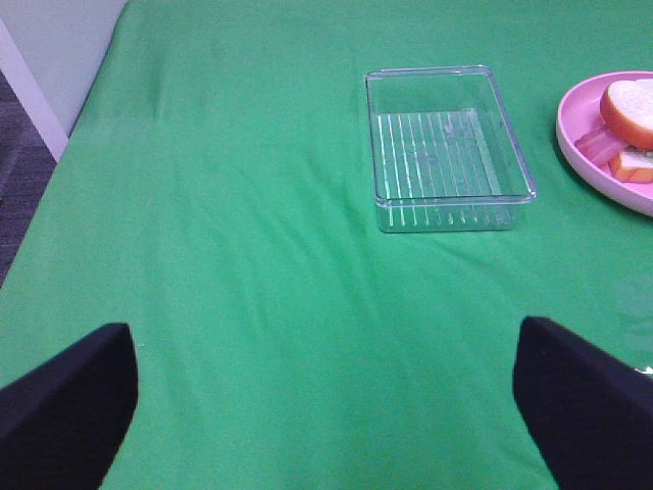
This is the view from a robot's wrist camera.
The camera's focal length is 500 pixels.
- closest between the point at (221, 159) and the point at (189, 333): the point at (189, 333)
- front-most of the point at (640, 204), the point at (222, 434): the point at (222, 434)
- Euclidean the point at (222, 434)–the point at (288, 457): 49mm
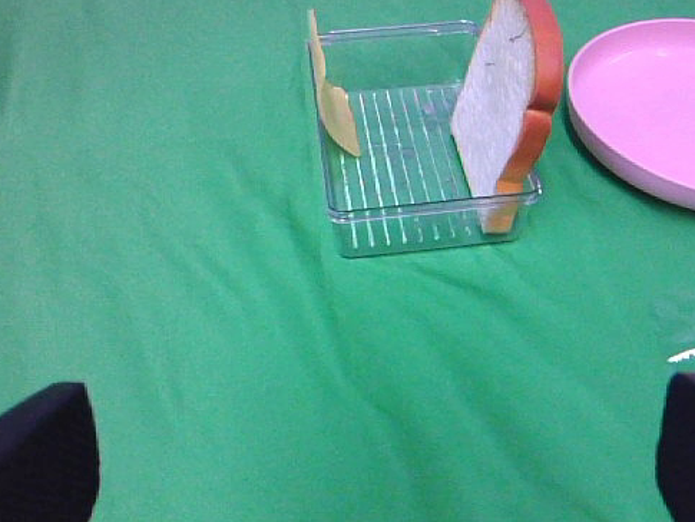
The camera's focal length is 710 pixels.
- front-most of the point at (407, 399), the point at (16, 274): the point at (407, 399)
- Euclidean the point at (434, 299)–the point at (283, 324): 95mm
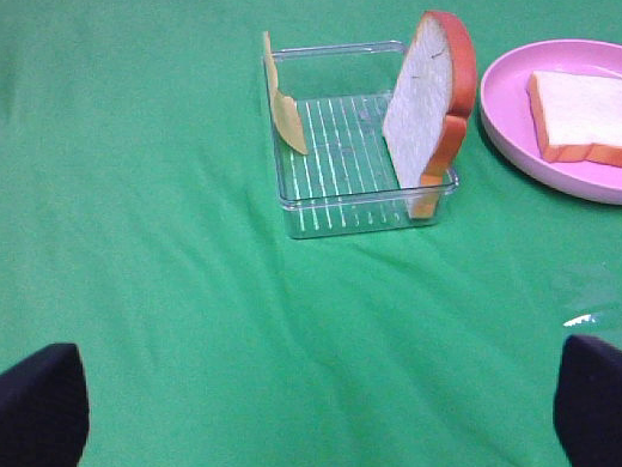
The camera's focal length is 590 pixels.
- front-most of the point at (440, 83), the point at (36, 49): the point at (440, 83)
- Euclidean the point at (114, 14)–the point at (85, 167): 243mm
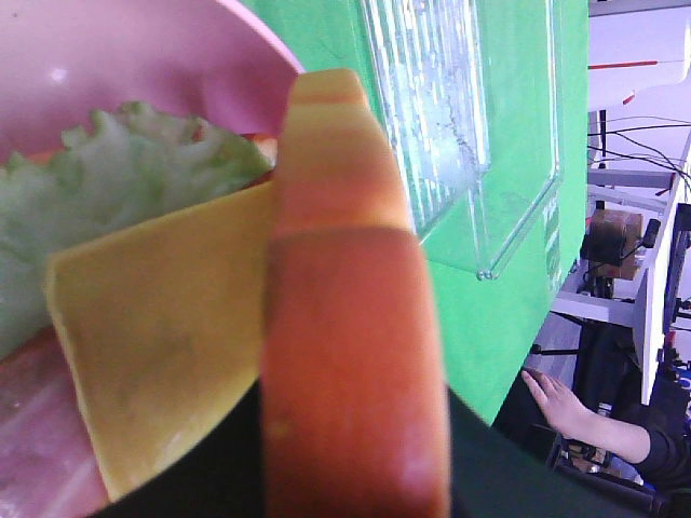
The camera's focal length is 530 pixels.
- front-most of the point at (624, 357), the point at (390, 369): the point at (390, 369)
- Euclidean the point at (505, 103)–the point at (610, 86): 1658mm
